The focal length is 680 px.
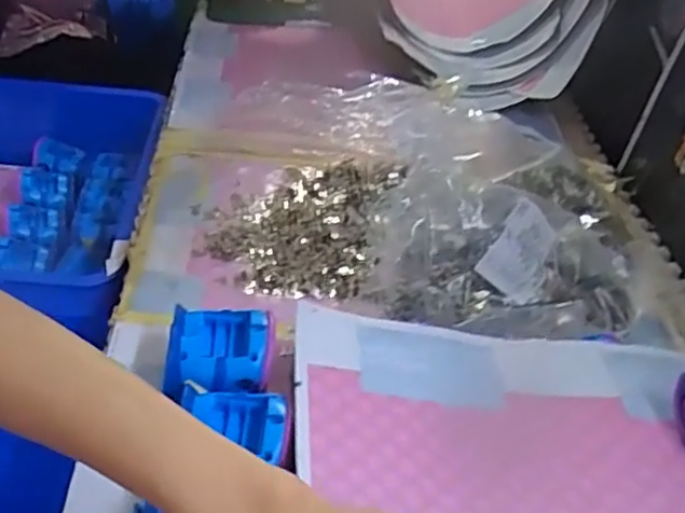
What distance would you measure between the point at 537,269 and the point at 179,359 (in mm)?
357

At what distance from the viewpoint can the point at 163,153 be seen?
87.6 centimetres

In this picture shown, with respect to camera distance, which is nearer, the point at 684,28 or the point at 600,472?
the point at 600,472

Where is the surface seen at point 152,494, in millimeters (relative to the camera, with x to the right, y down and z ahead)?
(-93, 117, 312)

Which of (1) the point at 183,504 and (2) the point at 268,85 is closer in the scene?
(1) the point at 183,504

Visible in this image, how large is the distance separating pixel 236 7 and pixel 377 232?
686 mm

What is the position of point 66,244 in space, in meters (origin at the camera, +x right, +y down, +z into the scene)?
(-0.385, -0.018, 0.903)

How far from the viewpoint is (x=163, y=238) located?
712 millimetres

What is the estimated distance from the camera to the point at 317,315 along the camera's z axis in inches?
20.88

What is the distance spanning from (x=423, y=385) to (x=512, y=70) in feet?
2.537

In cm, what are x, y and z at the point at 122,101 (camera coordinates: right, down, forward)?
(-35.8, -24.7, 109.0)

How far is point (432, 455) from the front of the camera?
0.450 m

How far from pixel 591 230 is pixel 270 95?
1.514 ft

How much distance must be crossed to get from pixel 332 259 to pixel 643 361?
299 mm

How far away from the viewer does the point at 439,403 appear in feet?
1.632

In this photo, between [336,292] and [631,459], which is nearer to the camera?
[631,459]

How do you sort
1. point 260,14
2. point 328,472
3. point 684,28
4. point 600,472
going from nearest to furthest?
point 328,472
point 600,472
point 684,28
point 260,14

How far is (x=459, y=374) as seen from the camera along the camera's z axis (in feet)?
1.714

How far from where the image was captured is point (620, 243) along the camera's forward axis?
31.16 inches

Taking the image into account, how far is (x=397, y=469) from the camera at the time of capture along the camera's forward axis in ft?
1.412

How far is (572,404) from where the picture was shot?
521mm

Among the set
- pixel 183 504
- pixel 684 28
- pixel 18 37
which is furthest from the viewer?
pixel 18 37

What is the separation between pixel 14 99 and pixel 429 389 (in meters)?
0.894
